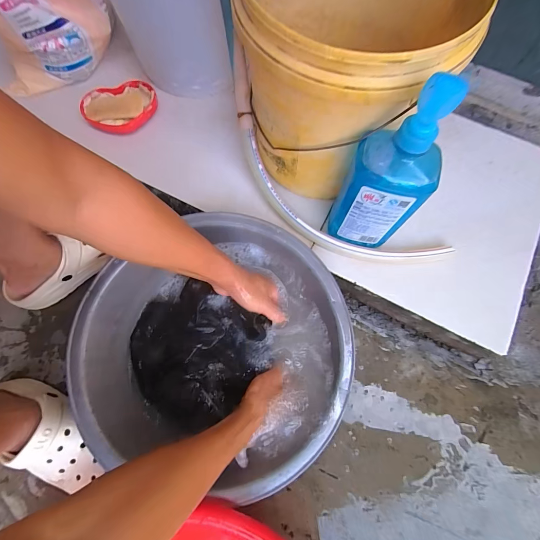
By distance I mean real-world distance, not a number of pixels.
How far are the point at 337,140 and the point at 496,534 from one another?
579 millimetres

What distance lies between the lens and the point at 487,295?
1.500 ft

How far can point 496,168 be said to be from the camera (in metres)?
0.504

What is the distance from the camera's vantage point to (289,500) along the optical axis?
422mm

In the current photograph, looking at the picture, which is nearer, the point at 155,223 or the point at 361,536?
the point at 155,223

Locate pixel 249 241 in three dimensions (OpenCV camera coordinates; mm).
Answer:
(-31, -43, 449)

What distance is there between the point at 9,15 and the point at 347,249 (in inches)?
23.32

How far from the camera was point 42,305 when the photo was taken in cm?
47.6

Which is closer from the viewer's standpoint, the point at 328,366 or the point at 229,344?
the point at 328,366

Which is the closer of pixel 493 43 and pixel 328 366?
pixel 328 366

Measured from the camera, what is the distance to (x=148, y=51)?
1.603 feet

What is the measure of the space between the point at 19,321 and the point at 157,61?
1.603ft

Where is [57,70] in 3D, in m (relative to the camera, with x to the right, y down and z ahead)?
(-0.371, -0.349, 0.516)

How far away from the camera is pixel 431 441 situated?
444 mm

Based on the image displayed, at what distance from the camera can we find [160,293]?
18.97 inches

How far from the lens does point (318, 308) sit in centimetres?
42.8

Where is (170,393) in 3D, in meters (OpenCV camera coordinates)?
(-0.139, 0.172, 0.412)

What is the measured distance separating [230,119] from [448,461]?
0.666 m

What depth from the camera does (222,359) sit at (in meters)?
0.425

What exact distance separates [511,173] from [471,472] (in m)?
0.477

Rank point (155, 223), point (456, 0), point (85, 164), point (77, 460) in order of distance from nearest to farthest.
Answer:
point (85, 164)
point (155, 223)
point (456, 0)
point (77, 460)

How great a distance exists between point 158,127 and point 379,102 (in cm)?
47.7

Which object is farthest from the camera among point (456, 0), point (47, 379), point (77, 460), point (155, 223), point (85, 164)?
point (47, 379)
